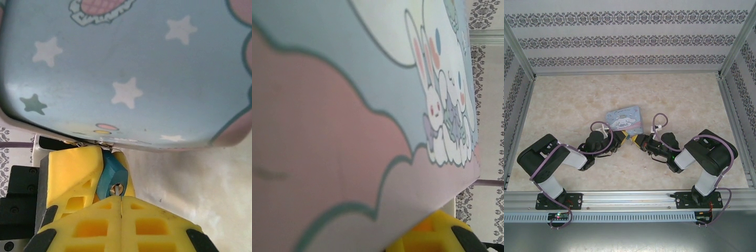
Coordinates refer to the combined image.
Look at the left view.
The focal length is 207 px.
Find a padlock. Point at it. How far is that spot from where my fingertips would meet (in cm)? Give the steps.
Where the fingertips would meet: pixel (122, 206), depth ≈ 9.3 cm
Padlock: pixel (110, 176), depth ≈ 10.8 cm
Forward = object depth - fingertip depth = 10.8 - 9.3 = 1.5 cm
Right of the fingertips ≈ -0.6 cm
Down from the fingertips ≈ -1.0 cm
Straight-line distance = √(forward² + right² + down²) = √(1.5² + (-0.6)² + (-1.0)²) = 1.9 cm
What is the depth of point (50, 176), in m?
0.116
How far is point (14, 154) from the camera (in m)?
0.666
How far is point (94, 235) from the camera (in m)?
0.073
